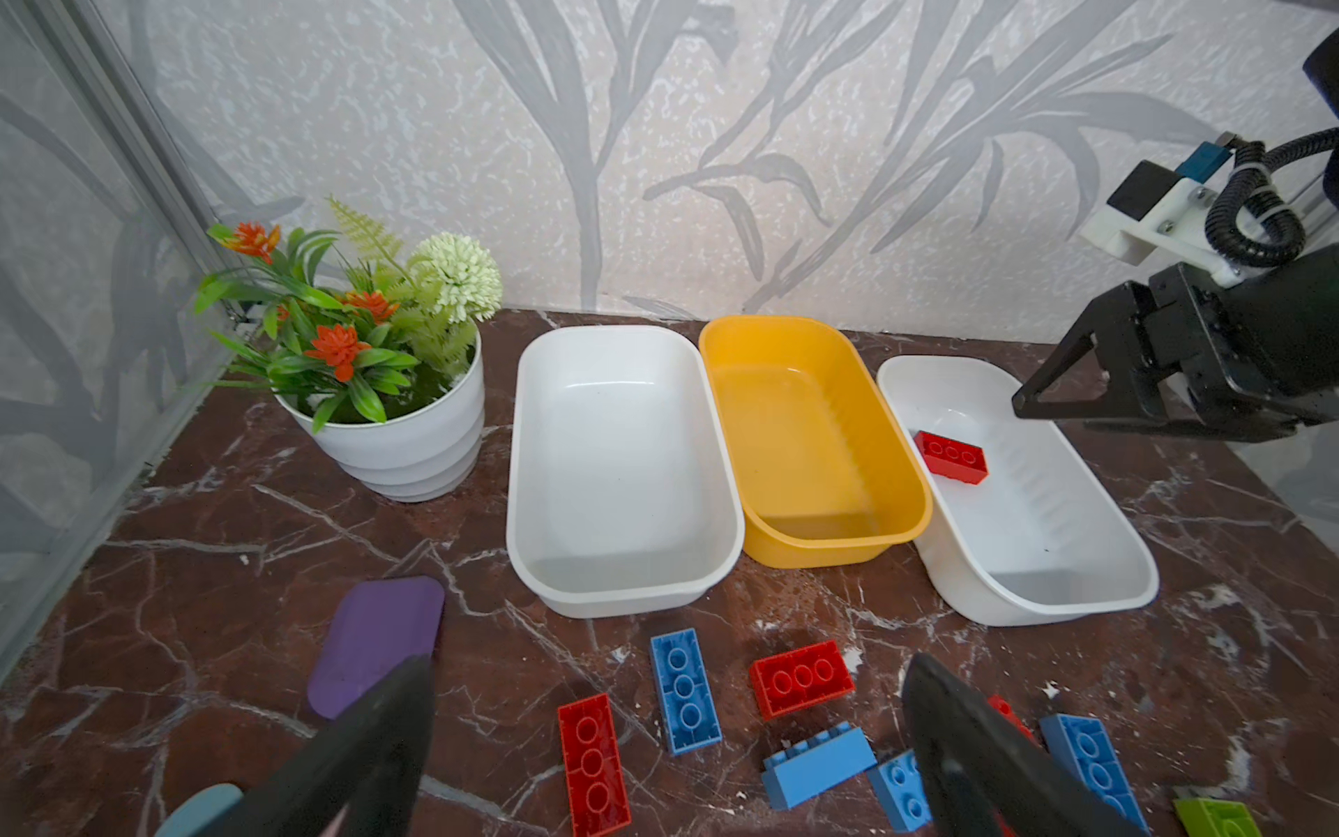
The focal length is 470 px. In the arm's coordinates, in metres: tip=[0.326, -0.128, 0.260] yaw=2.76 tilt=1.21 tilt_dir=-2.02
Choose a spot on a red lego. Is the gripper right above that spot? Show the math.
Red lego: pixel (597, 794)
Spot straight below the gripper: (597, 811)
Offset right in the image ≈ -0.001 m
Offset up in the image ≈ 0.007 m
Image right, in the arm's axes = (cos(yaw), sin(yaw)) = (cos(2.76), sin(2.76)) = (-0.928, 0.372)
Image up, in the arm's axes = (-sin(yaw), cos(yaw)) = (-0.372, -0.928)
Move = offset right * image right + offset up * image up = -0.001 * (-0.928, 0.372) + 0.007 * (-0.372, -0.928) = (-0.002, -0.007) m
Goal = tip + move = (0.326, -0.128) + (-0.002, -0.007) = (0.324, -0.135) m
Length of the move = sqrt((-0.002)^2 + (-0.007)^2) = 0.007 m
Lined up (within 0.02 m)? 0.007 < 0.02, so yes
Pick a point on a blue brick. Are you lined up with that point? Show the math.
Blue brick: pixel (802, 771)
Spot straight below the gripper: (597, 811)
Offset right in the image ≈ 0.119 m
Offset up in the image ≈ 0.015 m
Image right, in the arm's axes = (cos(yaw), sin(yaw)) = (cos(2.76), sin(2.76)) = (-0.928, 0.372)
Image up, in the arm's axes = (-sin(yaw), cos(yaw)) = (-0.372, -0.928)
Move = offset right * image right + offset up * image up = 0.119 * (-0.928, 0.372) + 0.015 * (-0.372, -0.928) = (-0.116, 0.030) m
Goal = tip + move = (0.326, -0.128) + (-0.116, 0.030) = (0.210, -0.098) m
Length of the move = sqrt((-0.116)^2 + 0.030^2) = 0.120 m
Lined up (within 0.02 m)? 0.120 >= 0.02, so no
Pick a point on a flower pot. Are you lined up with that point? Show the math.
Flower pot: pixel (411, 457)
Spot straight below the gripper: (597, 811)
Offset right in the image ≈ -0.146 m
Offset up in the image ≈ 0.176 m
Image right, in the arm's axes = (cos(yaw), sin(yaw)) = (cos(2.76), sin(2.76)) = (-0.928, 0.372)
Image up, in the arm's axes = (-sin(yaw), cos(yaw)) = (-0.372, -0.928)
Move = offset right * image right + offset up * image up = -0.146 * (-0.928, 0.372) + 0.176 * (-0.372, -0.928) = (0.070, -0.218) m
Goal = tip + move = (0.326, -0.128) + (0.070, -0.218) = (0.396, -0.346) m
Length of the move = sqrt(0.070^2 + (-0.218)^2) = 0.229 m
Lined up (within 0.02 m)? 0.229 >= 0.02, so no
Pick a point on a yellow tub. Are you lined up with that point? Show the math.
Yellow tub: pixel (834, 492)
Spot straight below the gripper: (597, 811)
Offset right in the image ≈ 0.203 m
Offset up in the image ≈ 0.220 m
Image right, in the arm's axes = (cos(yaw), sin(yaw)) = (cos(2.76), sin(2.76)) = (-0.928, 0.372)
Image up, in the arm's axes = (-sin(yaw), cos(yaw)) = (-0.372, -0.928)
Move = offset right * image right + offset up * image up = 0.203 * (-0.928, 0.372) + 0.220 * (-0.372, -0.928) = (-0.270, -0.129) m
Goal = tip + move = (0.326, -0.128) + (-0.270, -0.129) = (0.056, -0.257) m
Length of the move = sqrt((-0.270)^2 + (-0.129)^2) = 0.299 m
Lined up (within 0.02 m)? 0.299 >= 0.02, so no
